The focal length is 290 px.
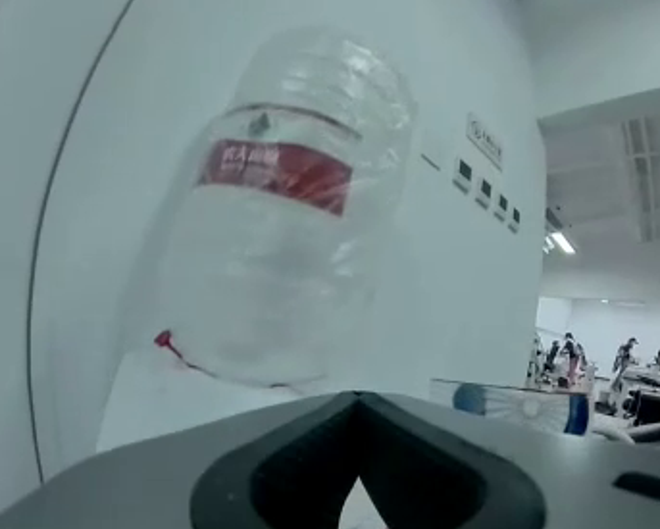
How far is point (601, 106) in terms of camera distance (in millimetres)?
955

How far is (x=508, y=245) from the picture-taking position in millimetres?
974

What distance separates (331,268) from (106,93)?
42.3cm

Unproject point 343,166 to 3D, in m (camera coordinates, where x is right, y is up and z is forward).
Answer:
(0.013, 0.100, 0.285)

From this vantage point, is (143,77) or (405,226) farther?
(405,226)

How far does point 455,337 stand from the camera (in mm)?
789

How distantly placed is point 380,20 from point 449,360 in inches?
38.44

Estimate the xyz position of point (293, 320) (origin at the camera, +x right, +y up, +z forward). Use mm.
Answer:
(-35, -53, 275)

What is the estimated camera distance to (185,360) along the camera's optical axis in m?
0.289

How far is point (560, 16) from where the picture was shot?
3.653 ft

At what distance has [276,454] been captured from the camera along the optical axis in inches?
2.51

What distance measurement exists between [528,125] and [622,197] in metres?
3.632

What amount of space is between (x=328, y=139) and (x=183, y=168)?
0.256 m

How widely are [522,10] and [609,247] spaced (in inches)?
205.65

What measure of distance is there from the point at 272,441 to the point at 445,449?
4.4 cm

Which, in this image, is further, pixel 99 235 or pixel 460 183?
pixel 460 183

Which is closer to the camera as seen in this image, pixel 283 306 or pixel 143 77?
pixel 283 306

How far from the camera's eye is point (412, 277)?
687mm

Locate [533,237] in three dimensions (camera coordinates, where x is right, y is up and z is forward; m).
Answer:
(0.909, 0.116, 1.114)

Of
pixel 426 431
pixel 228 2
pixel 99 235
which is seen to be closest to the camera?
pixel 426 431

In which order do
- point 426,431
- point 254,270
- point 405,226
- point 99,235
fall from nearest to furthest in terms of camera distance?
point 426,431 → point 254,270 → point 99,235 → point 405,226

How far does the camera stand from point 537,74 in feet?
4.091

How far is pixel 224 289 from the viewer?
0.262 metres
